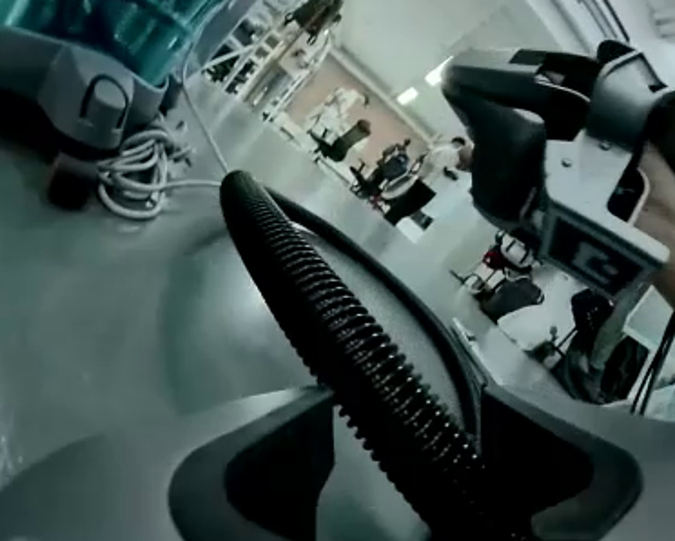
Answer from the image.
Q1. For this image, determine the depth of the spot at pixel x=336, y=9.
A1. 1858 mm.

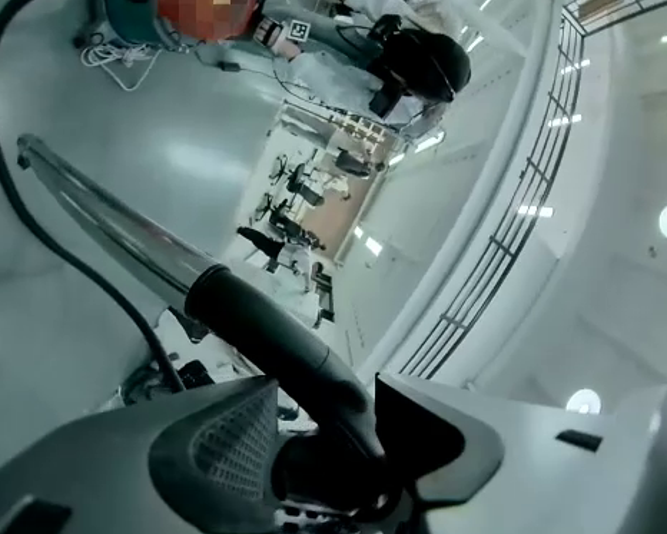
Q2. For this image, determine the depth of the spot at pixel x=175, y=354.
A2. 1618 mm.

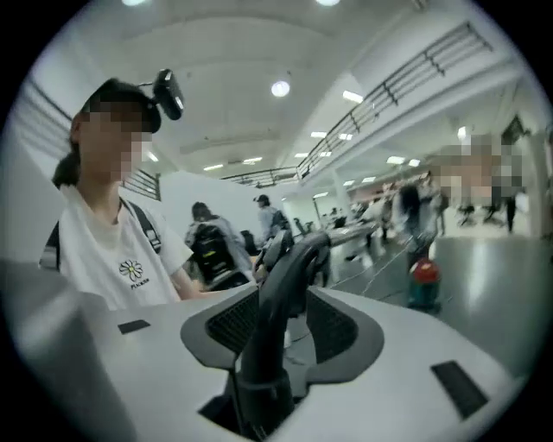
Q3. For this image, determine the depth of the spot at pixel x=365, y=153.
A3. 2820 mm.

